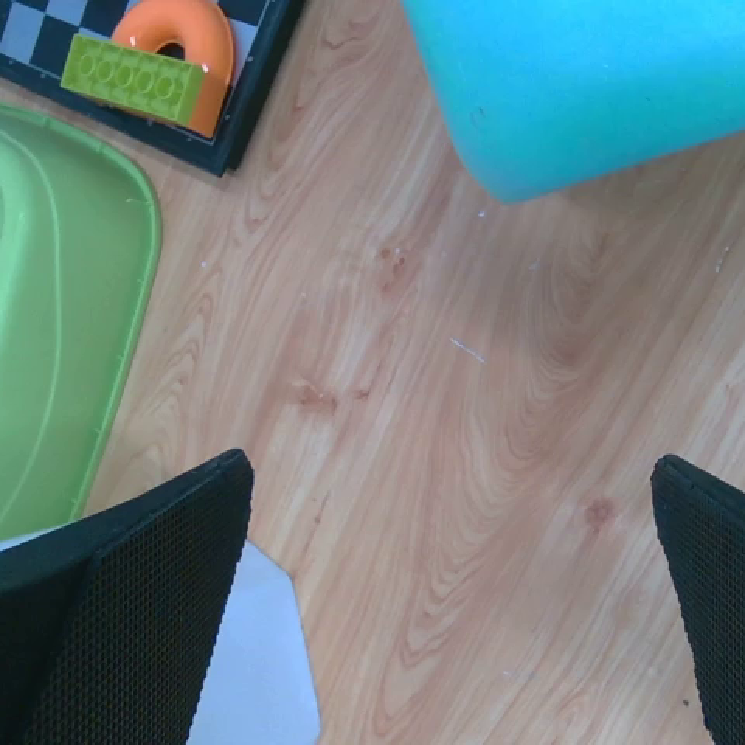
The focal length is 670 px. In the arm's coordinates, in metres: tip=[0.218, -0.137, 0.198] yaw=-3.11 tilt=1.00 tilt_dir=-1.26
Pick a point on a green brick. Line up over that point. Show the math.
Green brick: pixel (142, 81)
Where the gripper would land: (608, 446)
Gap right in the image ≈ -0.249 m
Gap up in the image ≈ 0.199 m
Image right, in the arm's axes = (cos(yaw), sin(yaw)) = (cos(-3.11), sin(-3.11)) = (-1.000, -0.032)
Image up, in the arm's axes = (-sin(yaw), cos(yaw)) = (0.032, -1.000)
Move = gap right * image right + gap up * image up = -0.249 * (-1.000, -0.032) + 0.199 * (0.032, -1.000) = (0.255, -0.191) m
New position = tip + move = (0.218, -0.137) + (0.255, -0.191) = (0.473, -0.328) m
Distance to move = sqrt(0.255^2 + (-0.191)^2) = 0.319 m
Lined up already (within 0.02 m)? 0.319 >= 0.02, so no
